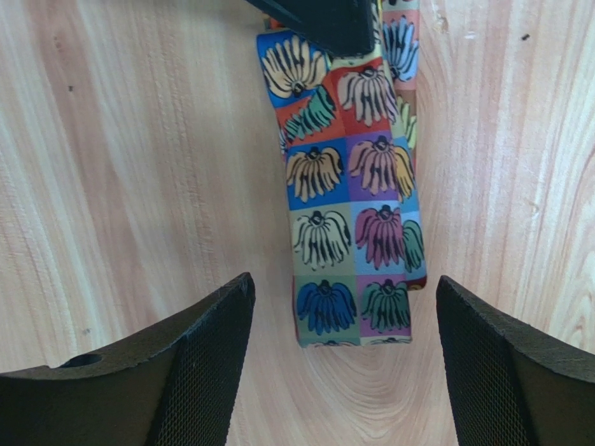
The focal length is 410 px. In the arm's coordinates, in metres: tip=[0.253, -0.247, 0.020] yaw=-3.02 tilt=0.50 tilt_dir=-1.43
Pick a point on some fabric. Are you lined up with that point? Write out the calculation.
Fabric: pixel (342, 97)
Where the gripper would land: (344, 285)
Offset right in the image ≈ -0.001 m
Offset up in the image ≈ 0.066 m
Image right, in the arm's axes = (cos(yaw), sin(yaw)) = (cos(-3.02), sin(-3.02)) = (-0.993, -0.121)
Image up, in the arm's axes = (-sin(yaw), cos(yaw)) = (0.121, -0.993)
Move = offset right × image right + offset up × image up = -0.001 × (-0.993, -0.121) + 0.066 × (0.121, -0.993) = (0.009, -0.065) m
Goal = tip + move = (0.253, -0.247) + (0.009, -0.065) = (0.262, -0.312) m
Length of the move = √(0.009² + (-0.065)²) = 0.066 m
Lined up (within 0.02 m)? 0.066 ≥ 0.02, so no
